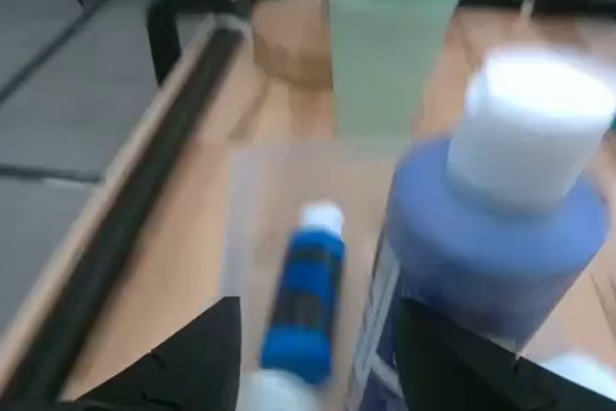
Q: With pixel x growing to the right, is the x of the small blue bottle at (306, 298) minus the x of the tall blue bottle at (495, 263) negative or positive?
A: Negative.
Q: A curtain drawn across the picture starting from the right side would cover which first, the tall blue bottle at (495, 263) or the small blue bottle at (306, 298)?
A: The tall blue bottle.
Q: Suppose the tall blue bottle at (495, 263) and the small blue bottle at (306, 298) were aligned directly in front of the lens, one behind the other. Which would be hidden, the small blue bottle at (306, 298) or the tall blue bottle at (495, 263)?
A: The small blue bottle.
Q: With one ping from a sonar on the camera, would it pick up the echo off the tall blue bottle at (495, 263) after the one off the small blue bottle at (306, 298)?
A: No.
